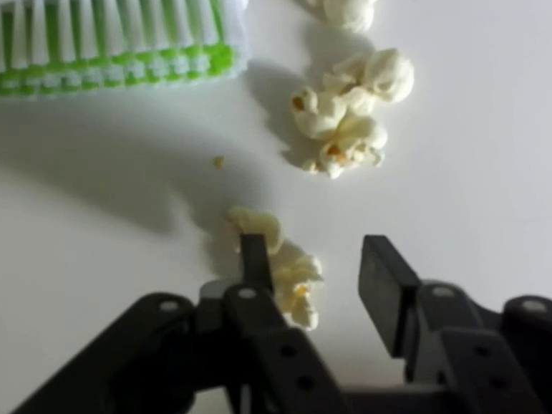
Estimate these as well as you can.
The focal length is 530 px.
In the real scene, the point at (278, 21) and the table at (42, 275) are separated by 12.0 cm, point to point.
The camera sees the table at (42, 275) at a depth of 17.7 cm.
Of the two, the point at (308, 89) and the point at (520, 405), the farther is the point at (308, 89).
The point at (472, 389) lies at a distance from the point at (187, 397) of about 6.1 cm.
The segment joining the point at (454, 59) and the point at (308, 89) has a length of 5.4 cm.
Weighing the point at (187, 397) against the point at (454, 59) for camera distance, the nearer is the point at (187, 397).
Between the point at (472, 389) and the point at (278, 21), the one closer to the camera is the point at (472, 389).
